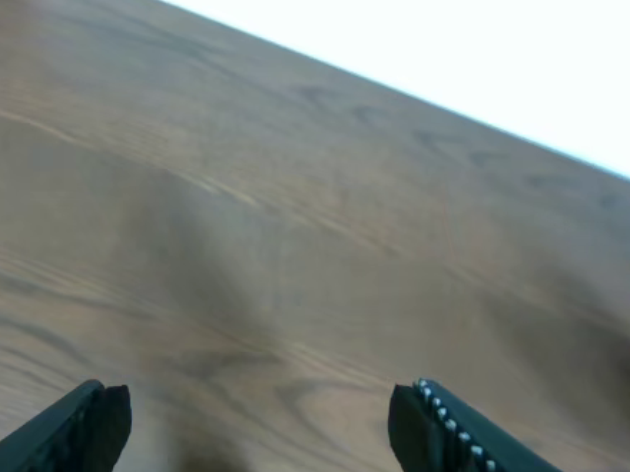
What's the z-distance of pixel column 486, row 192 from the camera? 0.745 m
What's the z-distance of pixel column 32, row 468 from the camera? 0.060 m
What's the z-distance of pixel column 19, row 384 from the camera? 0.384 m
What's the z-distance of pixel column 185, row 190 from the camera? 0.557 m
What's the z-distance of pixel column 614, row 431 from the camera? 0.576 m
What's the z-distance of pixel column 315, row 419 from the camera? 0.460 m
